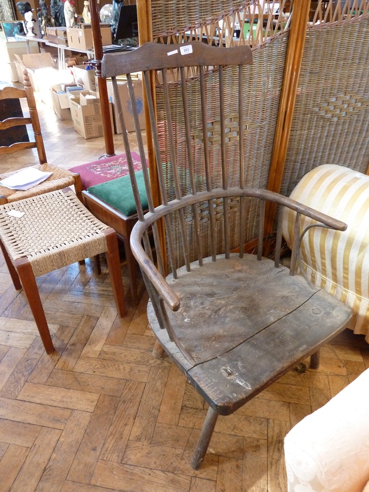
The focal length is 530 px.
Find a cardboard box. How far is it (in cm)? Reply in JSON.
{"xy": [127, 104], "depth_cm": 340.2}
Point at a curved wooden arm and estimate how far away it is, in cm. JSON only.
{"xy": [206, 197], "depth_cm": 166.3}
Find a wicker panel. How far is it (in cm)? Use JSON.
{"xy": [253, 138], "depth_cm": 181.5}
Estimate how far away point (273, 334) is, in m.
1.511
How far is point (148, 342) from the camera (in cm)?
197.7
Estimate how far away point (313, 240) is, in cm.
183.0
